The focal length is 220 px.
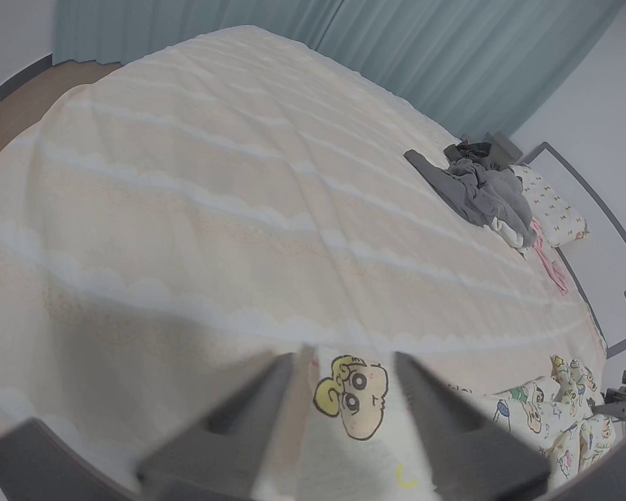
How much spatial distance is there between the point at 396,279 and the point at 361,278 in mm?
37

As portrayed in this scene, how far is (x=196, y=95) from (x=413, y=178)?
33.0cm

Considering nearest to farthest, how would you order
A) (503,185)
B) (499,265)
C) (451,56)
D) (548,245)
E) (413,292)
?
(413,292)
(499,265)
(503,185)
(548,245)
(451,56)

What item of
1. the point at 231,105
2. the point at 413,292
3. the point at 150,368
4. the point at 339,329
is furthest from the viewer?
the point at 231,105

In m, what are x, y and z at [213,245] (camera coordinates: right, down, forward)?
(-0.061, -0.003, 0.133)

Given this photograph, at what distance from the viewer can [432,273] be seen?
0.682ft

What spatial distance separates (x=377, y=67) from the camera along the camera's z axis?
3.328 feet

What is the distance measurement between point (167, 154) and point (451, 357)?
0.284 meters

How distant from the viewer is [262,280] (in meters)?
0.134

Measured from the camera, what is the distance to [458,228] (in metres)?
0.305

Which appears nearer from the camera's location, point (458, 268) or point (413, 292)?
point (413, 292)

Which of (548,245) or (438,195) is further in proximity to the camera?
(548,245)

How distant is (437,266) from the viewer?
0.218 meters

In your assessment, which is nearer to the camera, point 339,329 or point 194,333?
point 194,333

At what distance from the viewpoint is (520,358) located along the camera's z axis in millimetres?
193

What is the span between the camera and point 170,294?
0.107 metres

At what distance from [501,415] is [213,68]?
1.788 ft

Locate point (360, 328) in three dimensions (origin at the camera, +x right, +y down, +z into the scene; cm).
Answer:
(3.0, 5.1, 14.1)

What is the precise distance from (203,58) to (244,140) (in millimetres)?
274

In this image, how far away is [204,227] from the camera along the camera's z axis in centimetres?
13.6

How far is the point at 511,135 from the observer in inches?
51.46

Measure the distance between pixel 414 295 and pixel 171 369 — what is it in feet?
0.587

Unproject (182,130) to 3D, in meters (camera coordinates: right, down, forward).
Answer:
(-0.122, -0.107, 0.176)
